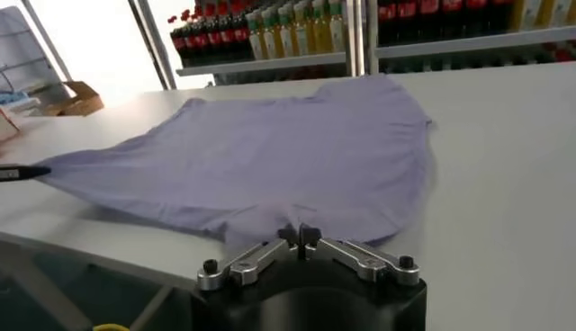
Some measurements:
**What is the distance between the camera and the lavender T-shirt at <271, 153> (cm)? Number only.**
48.0

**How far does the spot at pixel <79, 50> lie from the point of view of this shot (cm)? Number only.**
253.7

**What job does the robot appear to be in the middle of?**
It seems to be spreading out or folding a piece of clothing on a table.

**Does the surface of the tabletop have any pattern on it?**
No, the tabletop looks plain and pale, with no obvious pattern.

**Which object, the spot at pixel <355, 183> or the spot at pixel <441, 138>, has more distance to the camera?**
spot at pixel <441, 138>

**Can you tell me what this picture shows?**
A light purple garment lies on a white table in front of a robot gripper, with shelves of bottled drinks in the background.

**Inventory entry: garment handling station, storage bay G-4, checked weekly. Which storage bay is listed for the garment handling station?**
Bay G-4

